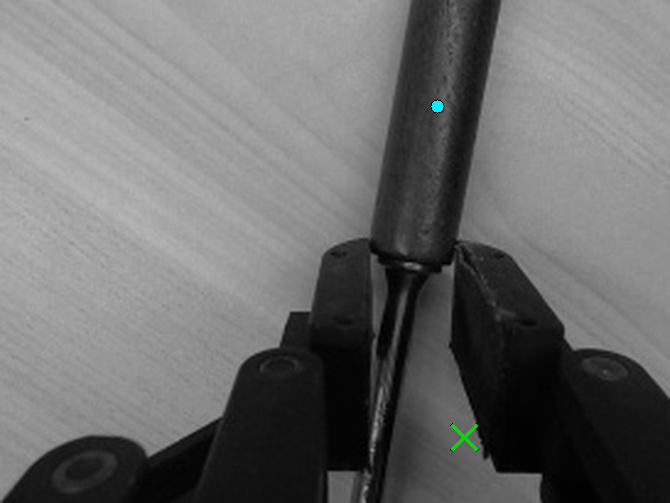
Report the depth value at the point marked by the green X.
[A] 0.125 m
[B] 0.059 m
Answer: [A]
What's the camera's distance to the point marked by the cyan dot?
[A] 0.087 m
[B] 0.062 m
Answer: [A]
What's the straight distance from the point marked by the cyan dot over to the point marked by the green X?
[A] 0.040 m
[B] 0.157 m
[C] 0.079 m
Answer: [C]
